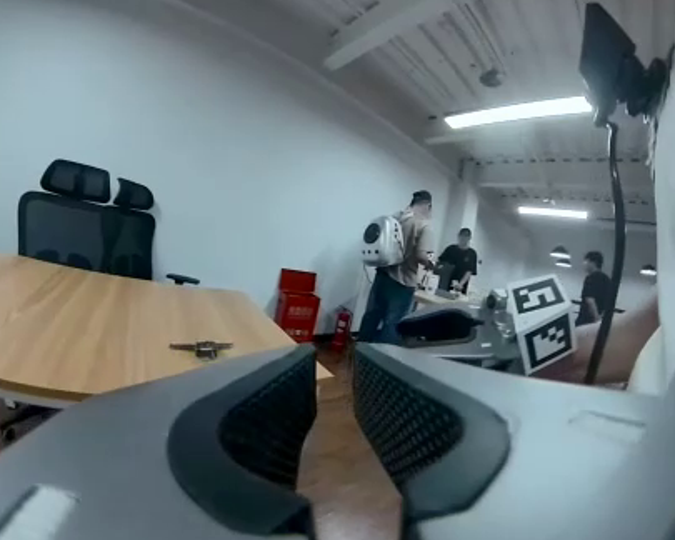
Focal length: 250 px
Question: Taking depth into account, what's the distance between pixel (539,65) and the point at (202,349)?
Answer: roughly 2.39 m

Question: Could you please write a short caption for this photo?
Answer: A gripper's view of an office-like room with a wooden desk and several people in the background.

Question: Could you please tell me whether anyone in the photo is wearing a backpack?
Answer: Yes, a person standing near the wall is wearing one.

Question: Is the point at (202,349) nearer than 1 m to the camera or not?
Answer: yes

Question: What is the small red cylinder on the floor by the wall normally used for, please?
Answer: It looks like a fire extinguisher, which is used for putting out small fires.

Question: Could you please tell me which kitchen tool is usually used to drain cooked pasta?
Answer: A colander

